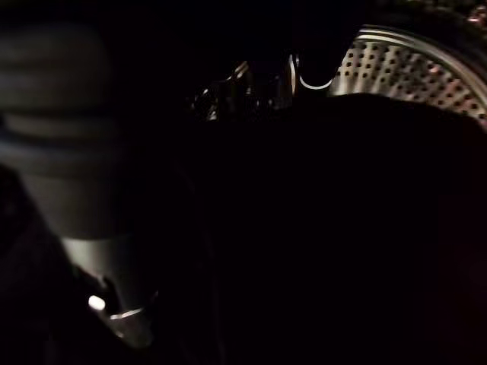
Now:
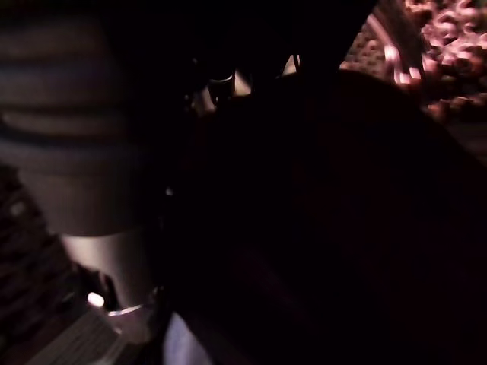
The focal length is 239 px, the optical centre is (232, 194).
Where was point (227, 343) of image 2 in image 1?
out of view
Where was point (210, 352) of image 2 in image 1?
out of view
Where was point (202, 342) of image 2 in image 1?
out of view
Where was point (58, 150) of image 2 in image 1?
on the gripper
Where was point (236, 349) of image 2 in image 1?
out of view
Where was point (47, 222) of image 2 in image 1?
on the gripper
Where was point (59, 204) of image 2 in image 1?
on the gripper
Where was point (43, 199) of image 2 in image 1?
on the gripper
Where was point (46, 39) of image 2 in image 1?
on the gripper
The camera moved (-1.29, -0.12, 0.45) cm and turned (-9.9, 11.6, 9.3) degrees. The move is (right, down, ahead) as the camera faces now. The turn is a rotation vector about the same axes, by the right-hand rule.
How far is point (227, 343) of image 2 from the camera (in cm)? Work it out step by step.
Same point in image 1: out of view, so can't triangulate
Depth by eye ≈ 8.6 cm
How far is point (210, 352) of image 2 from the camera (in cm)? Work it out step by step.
Same point in image 1: out of view, so can't triangulate
Depth by eye ≈ 8.5 cm
